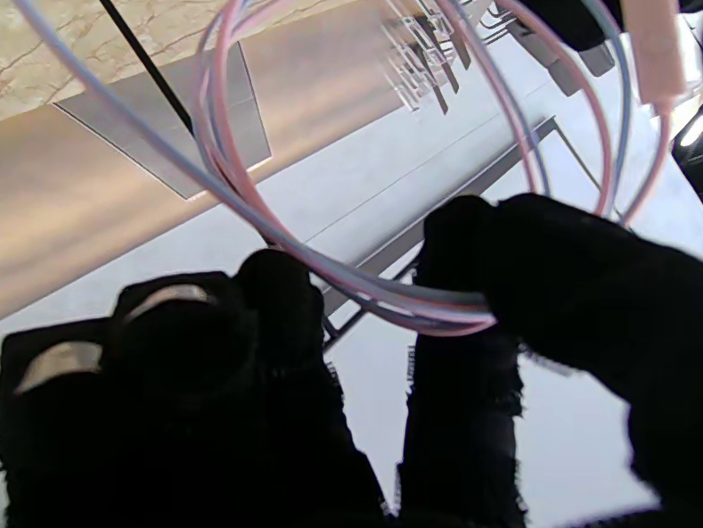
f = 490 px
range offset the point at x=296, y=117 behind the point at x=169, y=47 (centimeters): 18
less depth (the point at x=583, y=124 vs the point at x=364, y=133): point at x=364, y=133
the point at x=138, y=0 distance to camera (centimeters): 33
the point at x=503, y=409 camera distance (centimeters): 11
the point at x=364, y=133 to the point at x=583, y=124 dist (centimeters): 64
